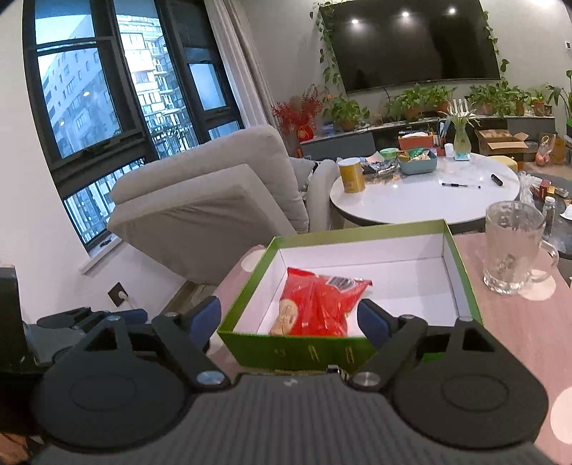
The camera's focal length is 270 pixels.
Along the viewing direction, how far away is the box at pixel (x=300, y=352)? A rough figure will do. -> 0.25 m from the camera.
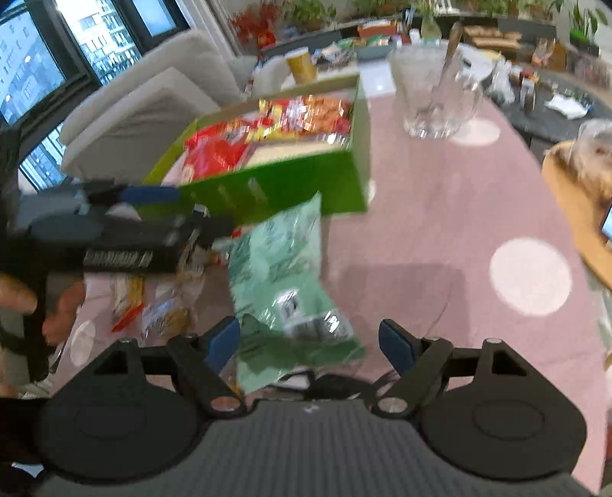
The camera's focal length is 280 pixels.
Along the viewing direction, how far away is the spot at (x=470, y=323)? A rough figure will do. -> 0.16 m from the camera.
